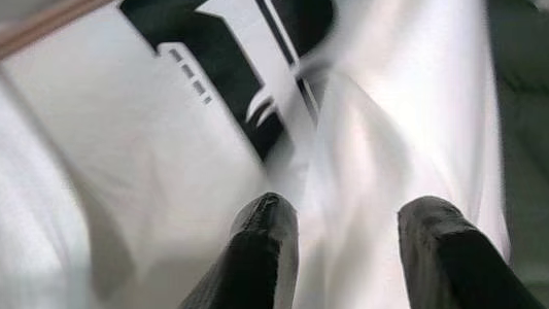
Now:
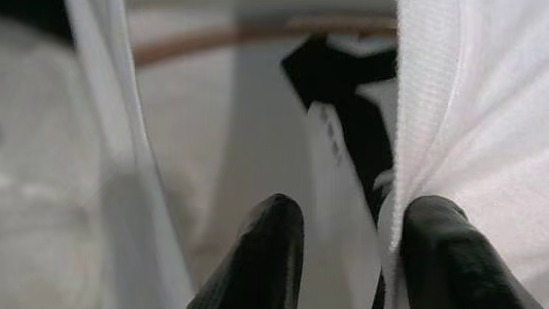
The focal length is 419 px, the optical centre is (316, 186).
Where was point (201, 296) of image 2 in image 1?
on the gripper
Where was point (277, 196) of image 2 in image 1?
on the gripper
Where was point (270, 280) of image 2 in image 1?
on the gripper
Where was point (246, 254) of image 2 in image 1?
on the gripper
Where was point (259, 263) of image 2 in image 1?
on the gripper
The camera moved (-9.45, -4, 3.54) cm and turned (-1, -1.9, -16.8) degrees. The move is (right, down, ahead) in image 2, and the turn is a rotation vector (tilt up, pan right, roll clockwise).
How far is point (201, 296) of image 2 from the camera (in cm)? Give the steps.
Match in image 1: it moves with the camera, so can't triangulate
Estimated depth ≈ 6.6 cm
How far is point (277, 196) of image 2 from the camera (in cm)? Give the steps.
Match in image 1: it moves with the camera, so can't triangulate
Estimated depth ≈ 8.9 cm
